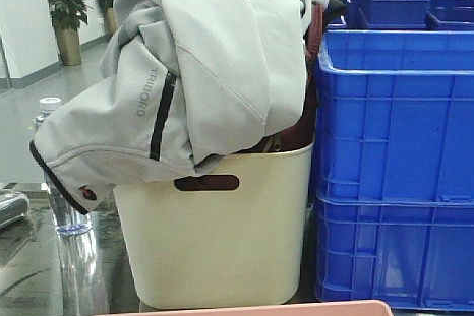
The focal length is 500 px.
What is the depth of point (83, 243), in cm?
86.0
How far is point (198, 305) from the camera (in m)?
0.673
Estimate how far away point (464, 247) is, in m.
0.650
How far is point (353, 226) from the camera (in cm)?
63.2
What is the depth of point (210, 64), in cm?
46.7
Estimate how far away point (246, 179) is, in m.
0.592
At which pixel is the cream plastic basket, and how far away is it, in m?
(231, 233), 0.626 m
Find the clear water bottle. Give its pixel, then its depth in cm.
(71, 220), 86.5 cm
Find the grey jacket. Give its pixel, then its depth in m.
(195, 70), 0.459 m
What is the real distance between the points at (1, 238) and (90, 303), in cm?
27.3
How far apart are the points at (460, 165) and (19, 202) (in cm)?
75.5
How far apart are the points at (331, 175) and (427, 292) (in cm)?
21.5
